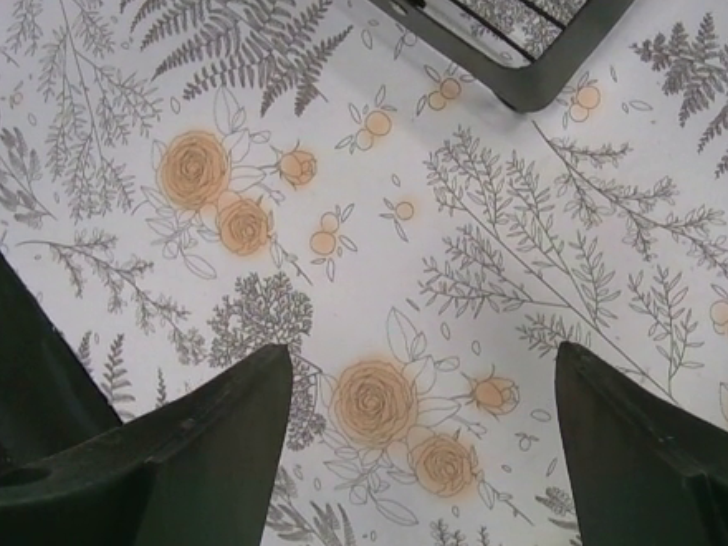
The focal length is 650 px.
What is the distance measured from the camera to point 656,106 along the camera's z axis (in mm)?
259

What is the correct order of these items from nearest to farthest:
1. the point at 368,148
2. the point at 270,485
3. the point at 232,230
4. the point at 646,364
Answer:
the point at 270,485 → the point at 646,364 → the point at 368,148 → the point at 232,230

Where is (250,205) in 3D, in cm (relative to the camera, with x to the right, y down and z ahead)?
(-5.4, -3.2, 32.1)

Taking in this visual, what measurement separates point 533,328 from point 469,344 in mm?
29

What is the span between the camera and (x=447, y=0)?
29.2 centimetres

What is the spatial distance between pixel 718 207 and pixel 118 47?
0.304 meters

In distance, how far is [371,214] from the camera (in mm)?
299

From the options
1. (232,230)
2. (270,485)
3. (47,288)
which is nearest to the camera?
(270,485)

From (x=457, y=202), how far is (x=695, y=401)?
0.129 metres

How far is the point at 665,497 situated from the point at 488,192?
0.214m

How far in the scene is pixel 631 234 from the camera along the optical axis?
260mm

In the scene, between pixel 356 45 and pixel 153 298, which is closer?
pixel 356 45

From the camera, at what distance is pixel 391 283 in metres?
0.294

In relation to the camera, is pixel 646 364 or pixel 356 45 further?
pixel 356 45

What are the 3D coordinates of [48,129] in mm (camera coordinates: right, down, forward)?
(-168, -77, 364)

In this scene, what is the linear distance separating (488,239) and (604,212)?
0.050m

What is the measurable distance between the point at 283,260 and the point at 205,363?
6.4 cm

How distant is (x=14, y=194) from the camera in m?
0.370

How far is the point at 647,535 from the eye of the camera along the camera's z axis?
0.084 meters

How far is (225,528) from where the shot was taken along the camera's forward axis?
0.344 feet

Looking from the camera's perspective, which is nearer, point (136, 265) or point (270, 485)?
point (270, 485)

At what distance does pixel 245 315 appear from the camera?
0.319 metres

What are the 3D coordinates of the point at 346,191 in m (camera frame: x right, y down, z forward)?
(-0.008, -0.038, 0.304)
